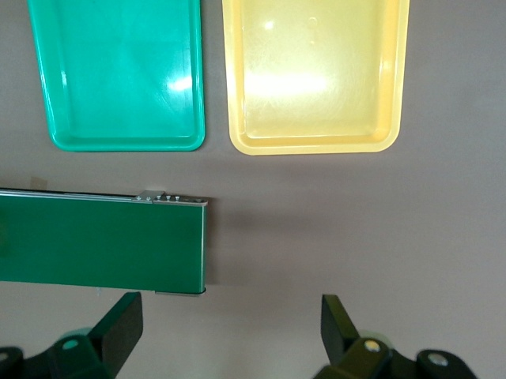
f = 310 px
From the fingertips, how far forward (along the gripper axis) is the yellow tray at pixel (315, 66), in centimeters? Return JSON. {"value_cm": 34.0}
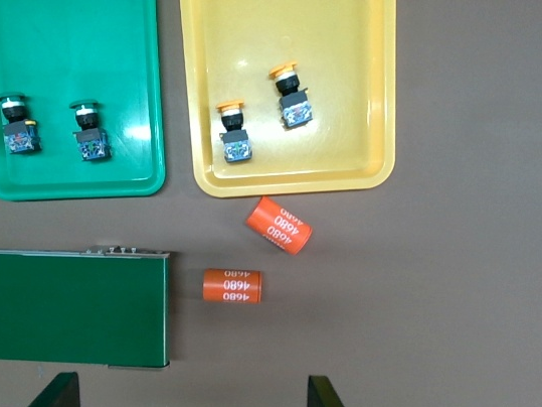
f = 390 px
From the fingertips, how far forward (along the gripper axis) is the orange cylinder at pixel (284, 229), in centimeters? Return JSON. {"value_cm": 35.9}
